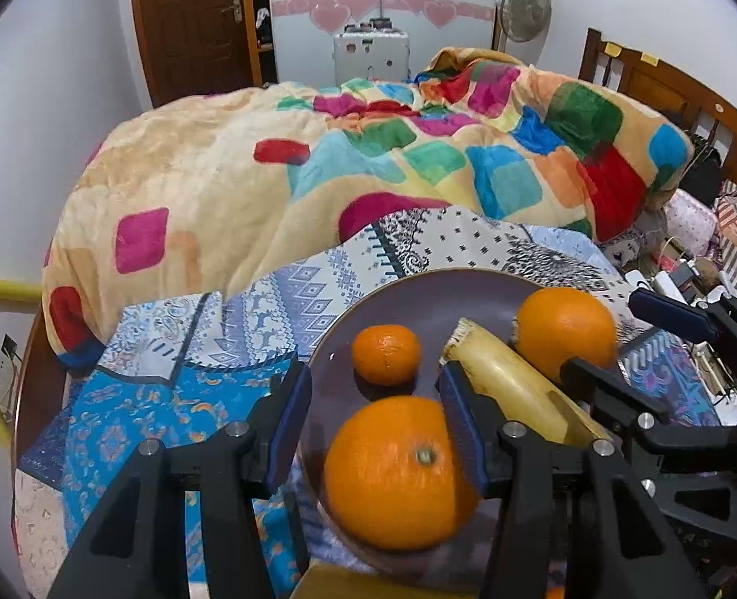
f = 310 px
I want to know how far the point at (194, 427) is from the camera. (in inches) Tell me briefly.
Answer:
From the viewpoint of this photo, the point at (194, 427) is 6.2 inches away.
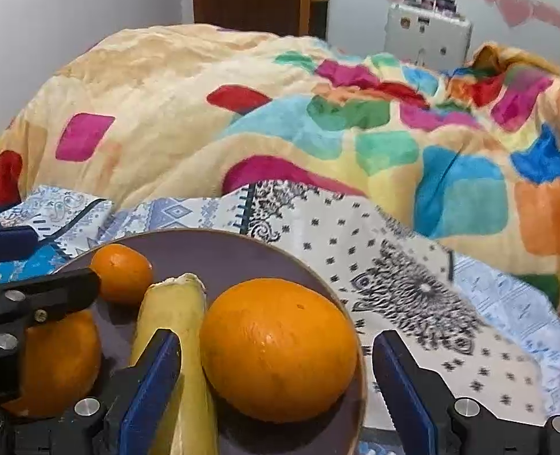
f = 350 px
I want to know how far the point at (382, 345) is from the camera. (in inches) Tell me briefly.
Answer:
From the viewpoint of this photo, the point at (382, 345) is 4.1 inches away.
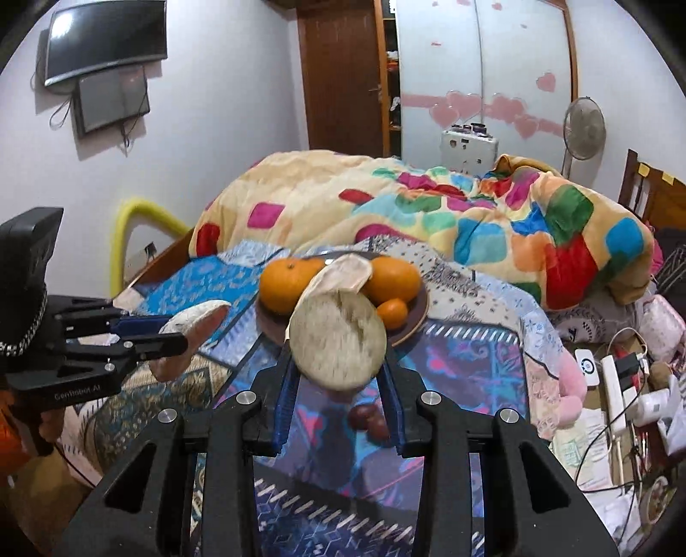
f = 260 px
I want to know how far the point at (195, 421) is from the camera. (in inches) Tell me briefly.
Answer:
From the viewpoint of this photo, the point at (195, 421) is 2.7 inches away.
